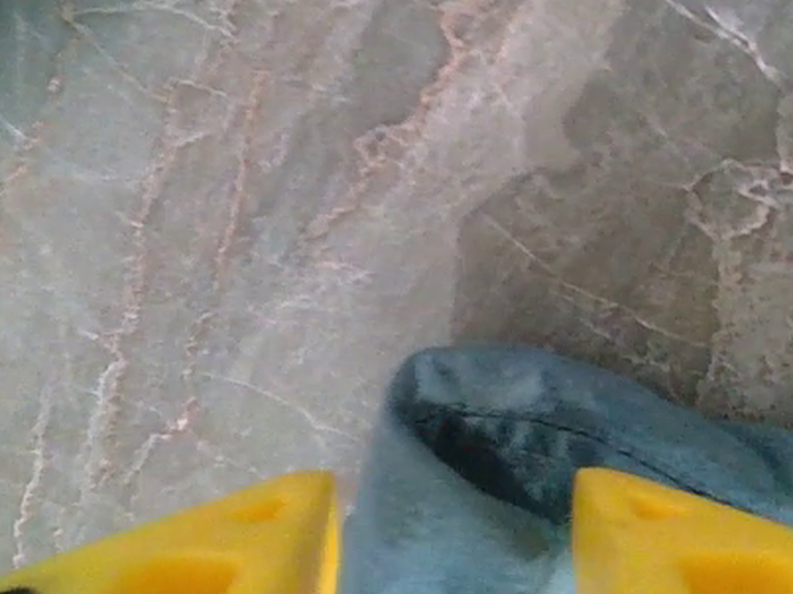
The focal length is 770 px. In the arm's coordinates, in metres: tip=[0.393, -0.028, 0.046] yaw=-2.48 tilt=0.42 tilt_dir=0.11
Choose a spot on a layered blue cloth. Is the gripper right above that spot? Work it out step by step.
Layered blue cloth: at (457, 571)
Spot straight below the gripper: (468, 488)
Error right in the picture ≈ 0.000 m
Error up in the picture ≈ -0.010 m
Picture right, in the arm's axes = (cos(yaw), sin(yaw)) = (cos(-2.48), sin(-2.48)) = (-0.789, -0.614)
Picture up, in the arm's axes = (-sin(yaw), cos(yaw)) = (0.614, -0.789)
Move = error right × picture right + error up × picture up = 0.000 × (-0.789, -0.614) + (-0.010) × (0.614, -0.789) = (-0.006, 0.008) m
New position = tip + move = (0.393, -0.028) + (-0.006, 0.008) = (0.387, -0.020) m
Distance to move = √((-0.006)² + 0.008²) = 0.010 m
Lined up (within 0.02 m)? 0.010 < 0.02, so yes
